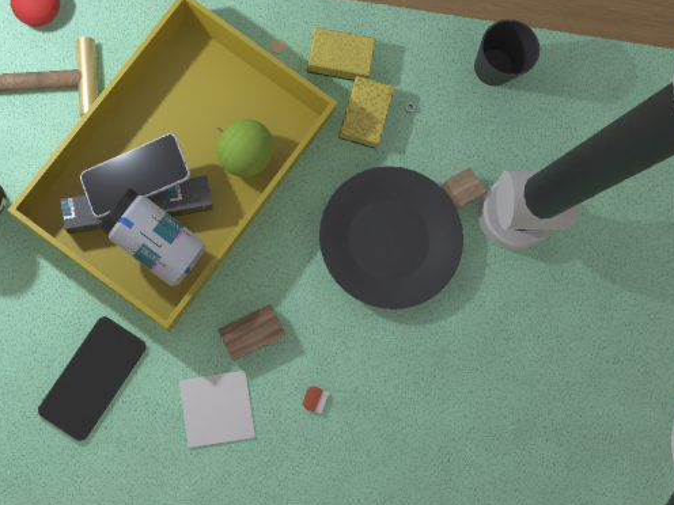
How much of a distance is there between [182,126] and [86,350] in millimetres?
339

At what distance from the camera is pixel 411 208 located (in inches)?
53.75

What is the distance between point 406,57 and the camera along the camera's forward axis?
140.3cm

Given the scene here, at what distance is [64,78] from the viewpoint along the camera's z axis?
130.7cm

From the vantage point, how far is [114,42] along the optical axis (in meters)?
1.35

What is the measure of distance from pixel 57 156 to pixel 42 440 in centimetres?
37.8

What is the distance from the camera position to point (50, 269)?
129.0cm

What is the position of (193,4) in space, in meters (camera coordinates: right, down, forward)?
(-0.195, -0.337, 1.296)

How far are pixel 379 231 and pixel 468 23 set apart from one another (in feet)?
1.11

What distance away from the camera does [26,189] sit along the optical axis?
122.8 centimetres

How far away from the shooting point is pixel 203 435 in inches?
50.41

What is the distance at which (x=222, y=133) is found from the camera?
1.29 metres

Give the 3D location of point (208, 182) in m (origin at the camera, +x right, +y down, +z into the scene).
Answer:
(-0.179, -0.098, 1.334)

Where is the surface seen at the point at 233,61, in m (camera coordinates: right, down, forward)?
(-0.148, -0.273, 1.366)

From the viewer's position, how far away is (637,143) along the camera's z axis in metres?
0.94

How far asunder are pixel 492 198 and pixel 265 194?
12.54 inches
